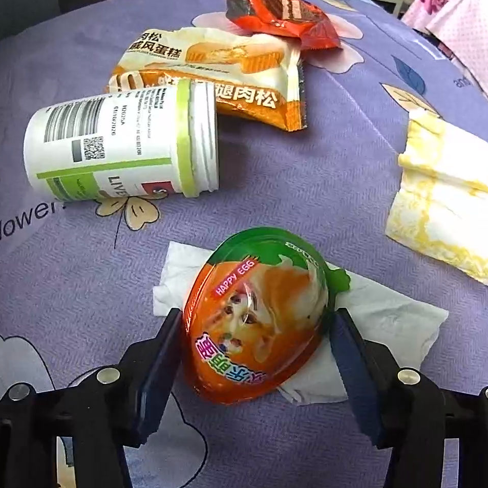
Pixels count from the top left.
How far is it from the egg @ (x=259, y=315) over to the tissue @ (x=388, y=330)? Measure in metres.
=> 0.064
the egg, width
Measure in metres.
=> 0.051
How far is the egg from me, looking through this camera? Measure in metres.
=> 0.094
What is the distance between the camera and the tissue? Measure in metres.
=> 0.122
